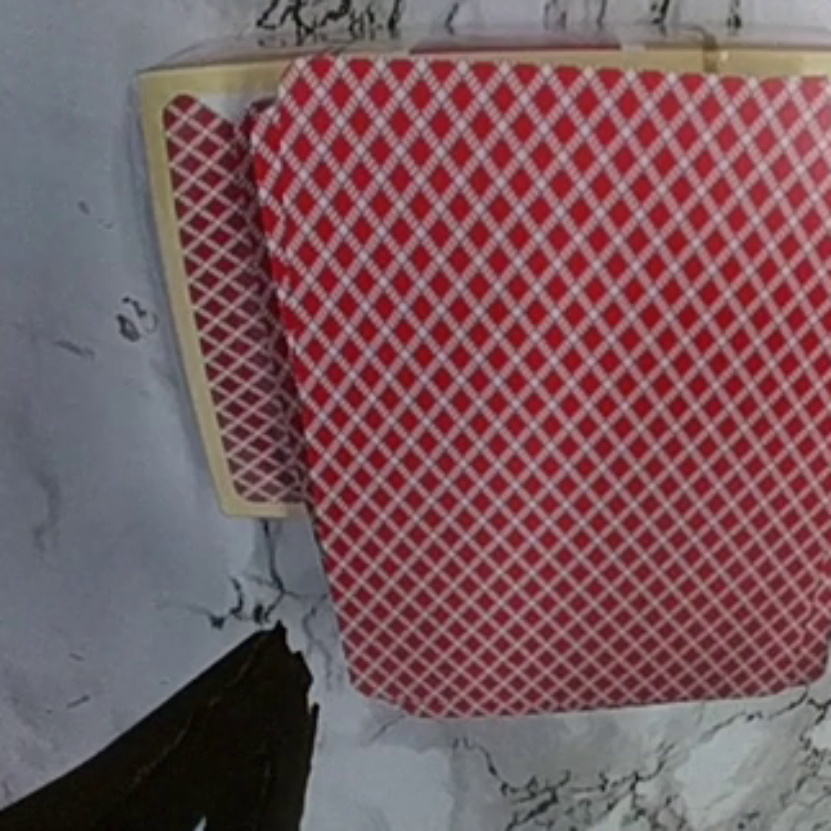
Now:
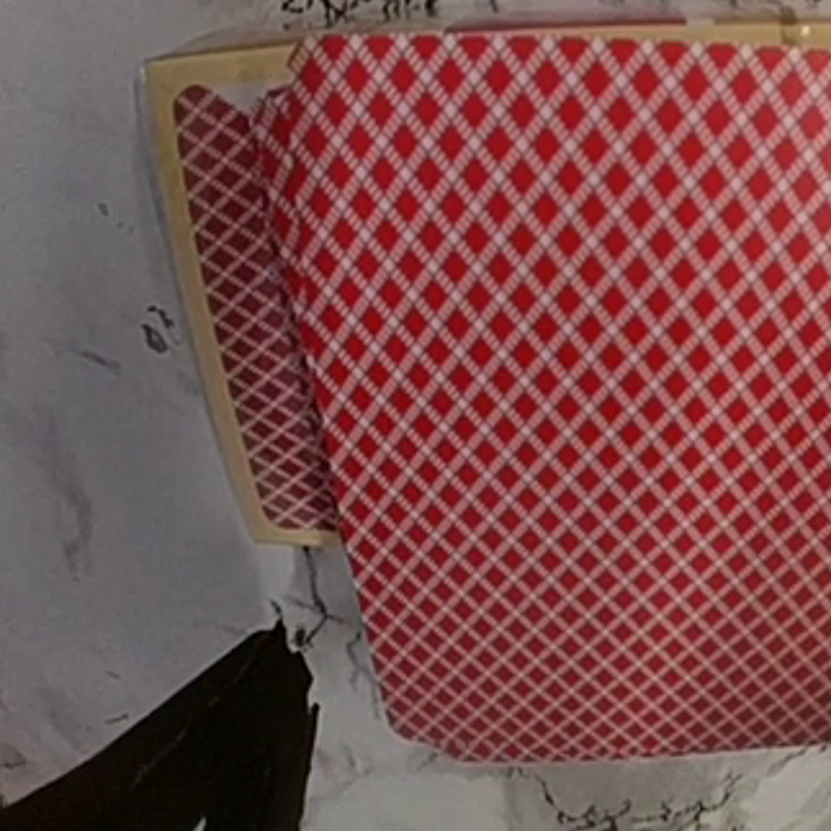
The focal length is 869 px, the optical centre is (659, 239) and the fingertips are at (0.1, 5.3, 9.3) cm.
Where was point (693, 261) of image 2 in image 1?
[624, 254]
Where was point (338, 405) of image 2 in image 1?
[314, 380]
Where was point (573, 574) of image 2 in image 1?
[519, 534]
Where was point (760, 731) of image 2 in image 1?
[688, 684]
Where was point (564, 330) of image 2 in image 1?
[514, 314]
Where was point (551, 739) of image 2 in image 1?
[499, 693]
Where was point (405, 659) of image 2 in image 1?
[366, 617]
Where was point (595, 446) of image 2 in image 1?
[539, 416]
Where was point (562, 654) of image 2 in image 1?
[508, 610]
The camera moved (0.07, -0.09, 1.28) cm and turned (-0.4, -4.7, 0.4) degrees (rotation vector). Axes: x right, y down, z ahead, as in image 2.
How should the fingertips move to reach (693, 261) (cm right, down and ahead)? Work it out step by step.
In image 1: (624, 254)
Lens distortion: small
Without the rotation = (624, 254) rotated by (0.4, 4.7, -0.4) degrees = (695, 248)
Shift in y = 248 - 261 = -13 px
Pixels from centre = 248 - 239 = 9 px
Depth = (focal length * move down - pixels from centre * move ahead) / shift = (869 * (-0.09) - 9 * 1.28) / (-13) = (-78.21 - 11.52) / (-13) = -89.73 / (-13) = 6.9 cm
Right of the camera = (x - centre x) * depth / focal length = (693 - 659) * 6.9 / 869 = 0.3 cm
Down from the camera = (y - centre y) * depth / focal length = (261 - 239) * 6.9 / 869 = 0.2 cm
From the fingertips = (right, down, depth) - fingertips = (0.3, 0.2, 6.9) - (0.1, 5.3, 9.3) = (0.2, -5.1, -2.4) cm
Would closing now pinch that exact spot? no
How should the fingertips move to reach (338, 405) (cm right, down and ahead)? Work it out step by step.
In image 1: (314, 380)
Lens distortion: too large to triangulate
Estimated depth ~ 7.7 cm
Right of the camera ~ -3.0 cm
Down from the camera ~ 1.6 cm
From the fingertips = (right, down, depth) - fingertips = (-3.0, 1.6, 7.7) - (0.1, 5.3, 9.3) = (-3.1, -3.7, -1.6) cm
Would closing now pinch that exact spot? no
